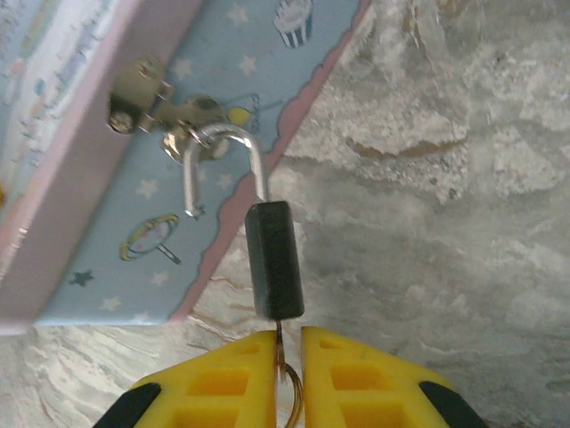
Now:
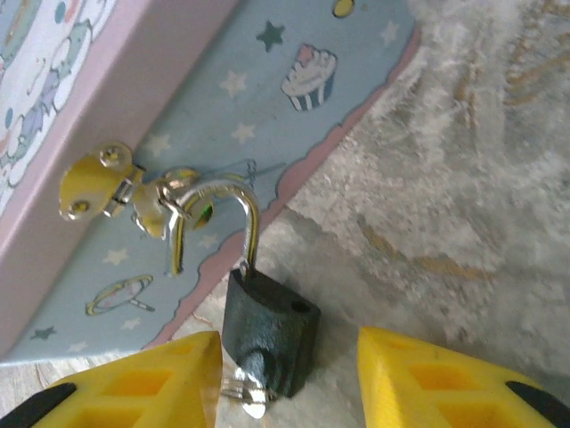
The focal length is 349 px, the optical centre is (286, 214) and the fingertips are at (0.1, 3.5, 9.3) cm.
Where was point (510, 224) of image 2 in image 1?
[467, 100]
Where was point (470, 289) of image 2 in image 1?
[449, 157]
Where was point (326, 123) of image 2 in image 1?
[310, 62]
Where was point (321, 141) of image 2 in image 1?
[308, 80]
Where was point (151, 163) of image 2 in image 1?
[177, 86]
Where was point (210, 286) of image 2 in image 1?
[228, 238]
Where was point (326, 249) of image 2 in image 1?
[324, 174]
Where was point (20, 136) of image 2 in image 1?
[58, 85]
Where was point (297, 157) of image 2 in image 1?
[291, 95]
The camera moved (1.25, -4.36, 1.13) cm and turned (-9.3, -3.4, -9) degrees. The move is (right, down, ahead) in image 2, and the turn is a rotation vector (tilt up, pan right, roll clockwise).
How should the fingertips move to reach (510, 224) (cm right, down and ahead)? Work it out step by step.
In image 1: (467, 100)
Lens distortion: small
Without the rotation = (467, 100) rotated by (9.3, 3.4, 9) degrees = (529, 63)
Parallax in y = 63 − 224 = -161 px
Pixels from centre = 63 − 214 = -151 px
Depth = (focal length × move down − pixels from centre × move ahead) ÷ parallax = (349 × (-4.36) − (-151) × 1.13) ÷ (-161) = (-1521.64 − (-170.63)) ÷ (-161) = -1351.01 ÷ (-161) = 8.4 cm
Right of the camera = (x − centre x) × depth ÷ focal length = (510 − 286) × 8.4 ÷ 349 = 5.4 cm
Down from the camera = (y − centre y) × depth ÷ focal length = (224 − 214) × 8.4 ÷ 349 = 0.2 cm
From the fingertips = (right, down, depth) − fingertips = (5.4, 0.2, 8.4) − (0.1, 3.5, 9.3) = (5.3, -3.3, -0.9) cm
Is that point where the fingertips would close? no
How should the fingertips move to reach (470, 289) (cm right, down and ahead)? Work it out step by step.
In image 1: (449, 157)
Lens distortion: small
Without the rotation = (449, 157) rotated by (9.3, 3.4, 9) degrees = (493, 124)
Parallax in y = 124 − 289 = -165 px
Pixels from centre = 124 − 214 = -90 px
Depth = (focal length × move down − pixels from centre × move ahead) ÷ parallax = (349 × (-4.36) − (-90) × 1.13) ÷ (-165) = (-1521.64 − (-101.7)) ÷ (-165) = -1419.94 ÷ (-165) = 8.6 cm
Right of the camera = (x − centre x) × depth ÷ focal length = (470 − 286) × 8.6 ÷ 349 = 4.5 cm
Down from the camera = (y − centre y) × depth ÷ focal length = (289 − 214) × 8.6 ÷ 349 = 1.8 cm
From the fingertips = (right, down, depth) − fingertips = (4.5, 1.8, 8.6) − (0.1, 3.5, 9.3) = (4.4, -1.7, -0.7) cm
Is that point where the fingertips would close? maybe
